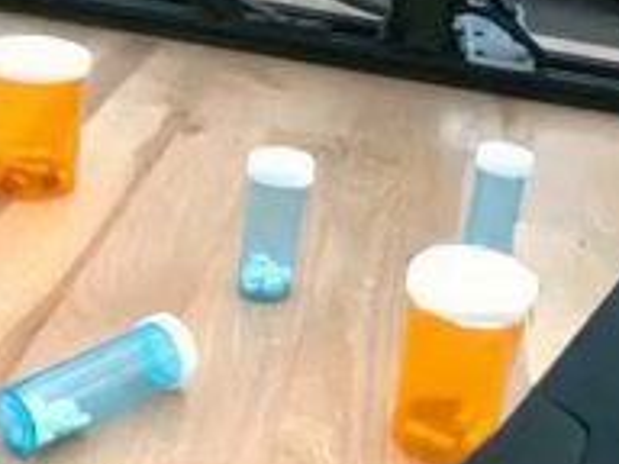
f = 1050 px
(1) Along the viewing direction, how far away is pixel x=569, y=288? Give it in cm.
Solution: 49.8 cm or so.
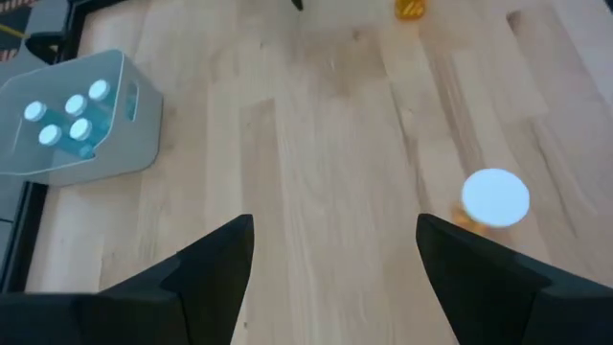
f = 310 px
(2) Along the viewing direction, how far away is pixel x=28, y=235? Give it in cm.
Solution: 40.2 cm or so.
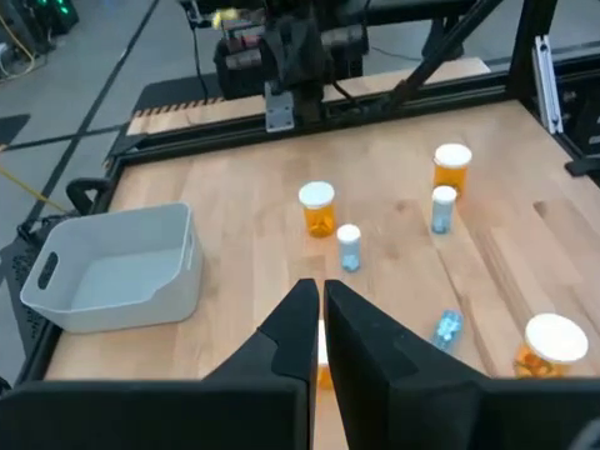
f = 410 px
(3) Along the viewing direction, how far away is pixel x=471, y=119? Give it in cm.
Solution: 69.4 cm or so.
